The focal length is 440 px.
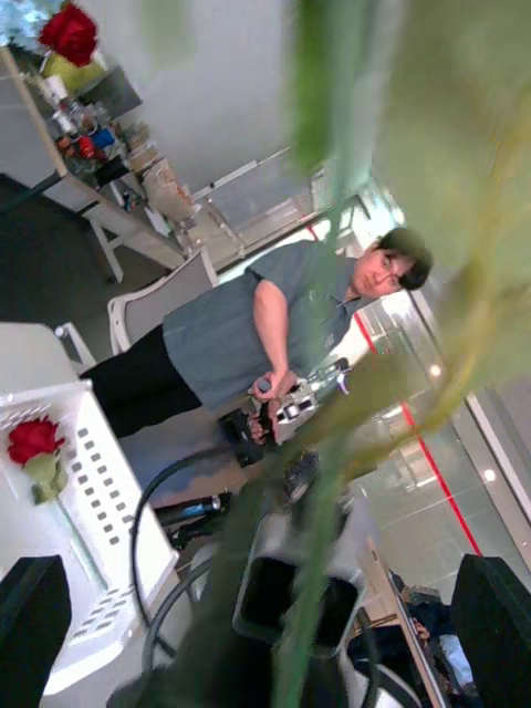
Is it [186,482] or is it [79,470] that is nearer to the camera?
[79,470]

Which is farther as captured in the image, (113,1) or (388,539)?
(388,539)

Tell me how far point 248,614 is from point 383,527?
544.9 cm

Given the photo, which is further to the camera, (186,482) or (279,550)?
(186,482)

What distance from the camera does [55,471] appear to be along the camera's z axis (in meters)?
0.711

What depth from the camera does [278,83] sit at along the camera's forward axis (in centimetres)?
294.0

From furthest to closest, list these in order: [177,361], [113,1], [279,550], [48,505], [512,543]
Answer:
[512,543] → [113,1] → [177,361] → [48,505] → [279,550]

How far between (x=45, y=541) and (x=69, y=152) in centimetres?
162.0

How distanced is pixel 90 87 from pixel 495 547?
5544 millimetres

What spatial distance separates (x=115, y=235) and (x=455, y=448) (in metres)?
4.325

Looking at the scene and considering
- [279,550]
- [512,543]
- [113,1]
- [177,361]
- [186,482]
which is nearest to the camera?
[279,550]

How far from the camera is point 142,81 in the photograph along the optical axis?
2.393 meters

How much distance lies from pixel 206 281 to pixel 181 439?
1747 millimetres

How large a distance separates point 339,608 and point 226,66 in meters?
3.036

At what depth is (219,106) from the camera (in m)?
2.878

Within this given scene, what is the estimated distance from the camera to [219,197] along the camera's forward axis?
397.4cm

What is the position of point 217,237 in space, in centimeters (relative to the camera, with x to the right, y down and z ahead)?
(-49.1, -125.7, 465.7)

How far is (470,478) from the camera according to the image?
4.960 m

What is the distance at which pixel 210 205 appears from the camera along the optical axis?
13.254 ft

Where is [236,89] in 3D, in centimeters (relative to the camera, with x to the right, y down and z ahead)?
(-17.5, -172.6, 279.6)

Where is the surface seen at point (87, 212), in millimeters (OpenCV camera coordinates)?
(-1344, -1086, 3312)

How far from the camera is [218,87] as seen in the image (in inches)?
106.74

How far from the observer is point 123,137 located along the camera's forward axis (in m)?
2.594
